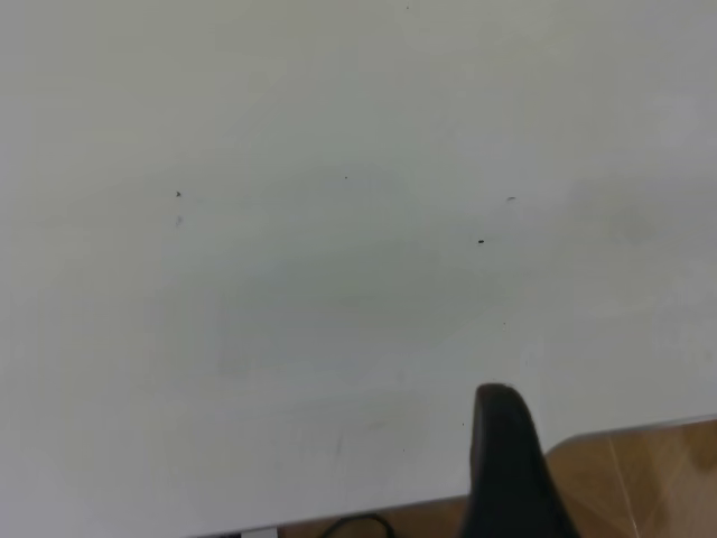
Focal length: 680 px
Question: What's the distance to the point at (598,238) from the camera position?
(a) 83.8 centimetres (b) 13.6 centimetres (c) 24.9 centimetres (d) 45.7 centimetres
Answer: d

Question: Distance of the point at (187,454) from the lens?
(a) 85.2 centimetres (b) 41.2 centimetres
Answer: b

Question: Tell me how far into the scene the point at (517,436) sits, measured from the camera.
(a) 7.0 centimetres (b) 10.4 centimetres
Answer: b

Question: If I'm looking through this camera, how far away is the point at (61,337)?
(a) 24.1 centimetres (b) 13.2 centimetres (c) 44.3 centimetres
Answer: c

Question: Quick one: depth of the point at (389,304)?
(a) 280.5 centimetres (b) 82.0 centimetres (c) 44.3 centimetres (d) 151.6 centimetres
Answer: c

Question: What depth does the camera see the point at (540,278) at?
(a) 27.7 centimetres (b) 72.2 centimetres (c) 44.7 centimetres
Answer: c

